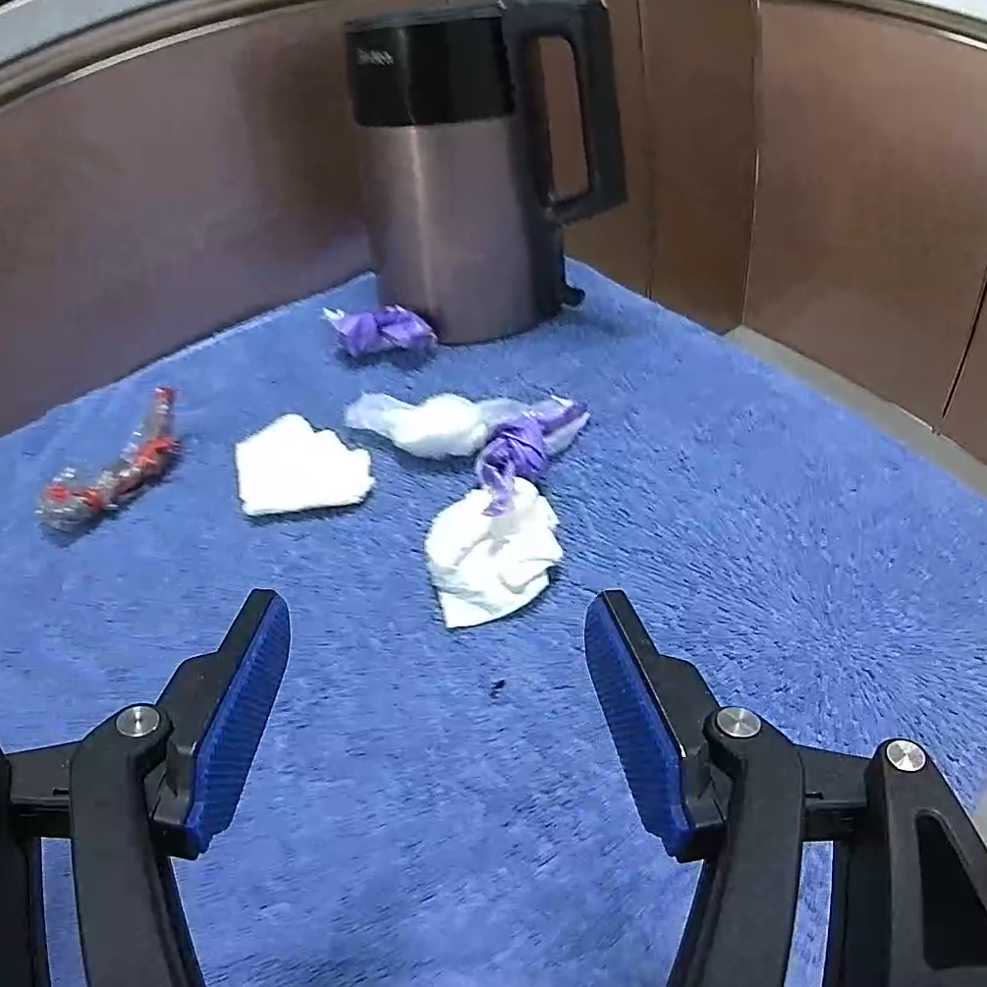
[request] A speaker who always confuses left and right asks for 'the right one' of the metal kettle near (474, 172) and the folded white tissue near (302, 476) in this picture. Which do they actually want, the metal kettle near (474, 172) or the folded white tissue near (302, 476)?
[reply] the folded white tissue
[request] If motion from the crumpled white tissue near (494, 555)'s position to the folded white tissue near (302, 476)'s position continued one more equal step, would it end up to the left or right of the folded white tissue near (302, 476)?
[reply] left
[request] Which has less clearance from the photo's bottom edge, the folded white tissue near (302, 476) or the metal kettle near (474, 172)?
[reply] the folded white tissue
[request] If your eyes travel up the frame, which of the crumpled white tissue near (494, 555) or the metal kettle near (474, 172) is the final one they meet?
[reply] the metal kettle
